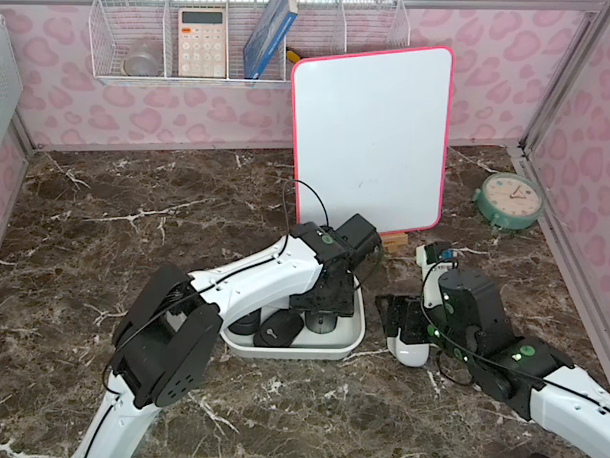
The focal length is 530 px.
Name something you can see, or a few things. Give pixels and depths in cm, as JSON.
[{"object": "mint green alarm clock", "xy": [507, 201], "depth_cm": 109.0}]
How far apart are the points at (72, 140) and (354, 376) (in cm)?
83.5
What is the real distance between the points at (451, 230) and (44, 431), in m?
0.837
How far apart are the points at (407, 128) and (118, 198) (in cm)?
62.0
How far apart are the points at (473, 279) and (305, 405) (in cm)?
37.1
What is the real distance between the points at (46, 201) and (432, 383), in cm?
84.8
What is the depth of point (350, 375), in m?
0.890
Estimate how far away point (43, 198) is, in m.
1.145
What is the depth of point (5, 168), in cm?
119.5
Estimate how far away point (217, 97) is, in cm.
117.5
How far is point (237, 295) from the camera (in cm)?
57.0
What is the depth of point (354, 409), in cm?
85.4
